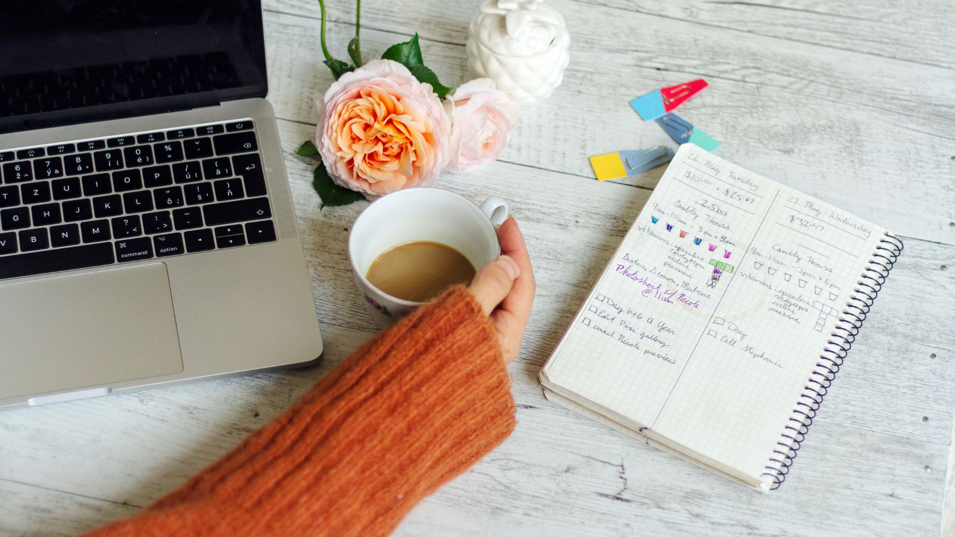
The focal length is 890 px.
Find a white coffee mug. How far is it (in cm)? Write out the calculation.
Position in the image: (421, 225)
Edges: (352, 268), (503, 201)
Apparent size = √((503 − 352)² + (268 − 201)²) = 165 px
Real size ≈ 9.8 cm
Distance from the camera = focal length × real size ÷ apparent size = 890 × 9.8 ÷ 165 = 52.9 cm
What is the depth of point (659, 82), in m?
0.659
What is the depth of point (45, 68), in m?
0.558
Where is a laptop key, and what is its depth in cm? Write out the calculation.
Position in the image: (237, 211)
Edges: (204, 215), (268, 207)
Apparent size = √((268 − 204)² + (215 − 207)²) = 64 px
Real size ≈ 4.1 cm
Distance from the camera = focal length × real size ÷ apparent size = 890 × 4.1 ÷ 64 = 57.0 cm
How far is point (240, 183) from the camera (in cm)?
57.4
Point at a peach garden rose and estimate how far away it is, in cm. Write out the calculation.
Position in the image: (382, 130)
Edges: (327, 91), (440, 170)
Apparent size = √((440 − 327)² + (170 − 91)²) = 138 px
Real size ≈ 8.6 cm
Distance from the camera = focal length × real size ÷ apparent size = 890 × 8.6 ÷ 138 = 55.5 cm
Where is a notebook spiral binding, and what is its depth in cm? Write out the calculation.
Position in the image: (833, 356)
Edges: (770, 488), (894, 236)
Apparent size = √((894 − 770)² + (488 − 236)²) = 281 px
Real size ≈ 17.6 cm
Distance from the camera = focal length × real size ÷ apparent size = 890 × 17.6 ÷ 281 = 55.7 cm
